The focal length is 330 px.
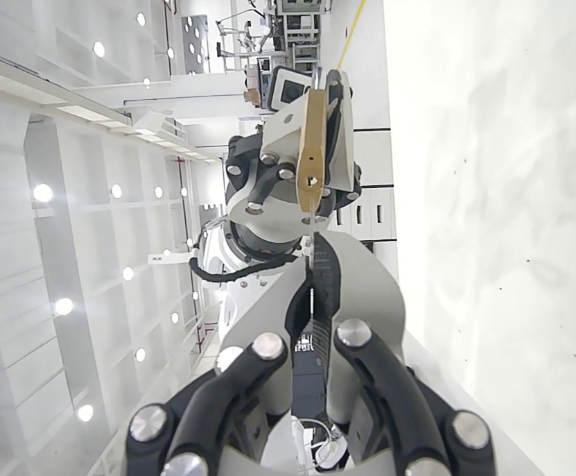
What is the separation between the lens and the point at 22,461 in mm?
2957

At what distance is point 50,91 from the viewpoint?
11.142 ft

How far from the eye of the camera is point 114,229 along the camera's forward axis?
479.4cm

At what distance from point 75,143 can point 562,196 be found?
201.76 inches

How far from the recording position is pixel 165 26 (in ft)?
20.52

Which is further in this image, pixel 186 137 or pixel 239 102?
pixel 186 137

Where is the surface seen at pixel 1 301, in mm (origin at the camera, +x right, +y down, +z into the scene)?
(-2704, 587, 2997)

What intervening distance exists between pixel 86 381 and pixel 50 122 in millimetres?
3158

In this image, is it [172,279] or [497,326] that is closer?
[497,326]

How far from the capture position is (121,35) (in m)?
5.11

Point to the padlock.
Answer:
(310,134)

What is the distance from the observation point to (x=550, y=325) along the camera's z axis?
221mm

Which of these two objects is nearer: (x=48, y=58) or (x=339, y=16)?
(x=48, y=58)

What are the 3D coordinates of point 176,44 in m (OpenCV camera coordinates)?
(-2.092, -3.696, 6.357)

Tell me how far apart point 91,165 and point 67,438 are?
3395 mm

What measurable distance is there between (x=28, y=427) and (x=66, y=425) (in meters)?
0.52

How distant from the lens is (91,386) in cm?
400.0

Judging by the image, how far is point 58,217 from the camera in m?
3.87

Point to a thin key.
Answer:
(310, 230)
